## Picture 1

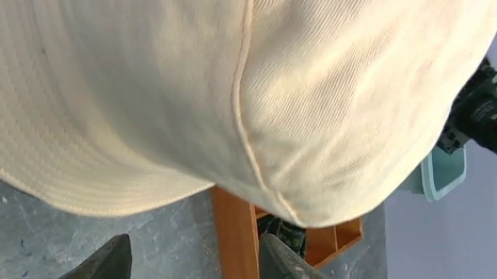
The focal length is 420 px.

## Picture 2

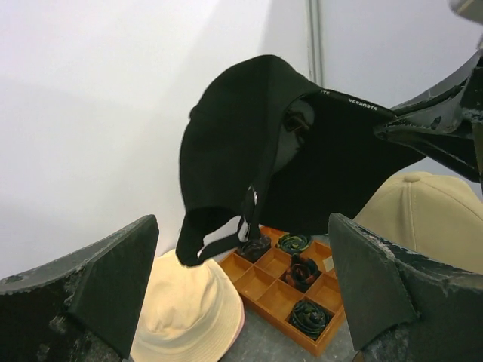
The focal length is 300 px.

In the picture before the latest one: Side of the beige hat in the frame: left.
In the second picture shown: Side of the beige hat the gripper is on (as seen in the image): left
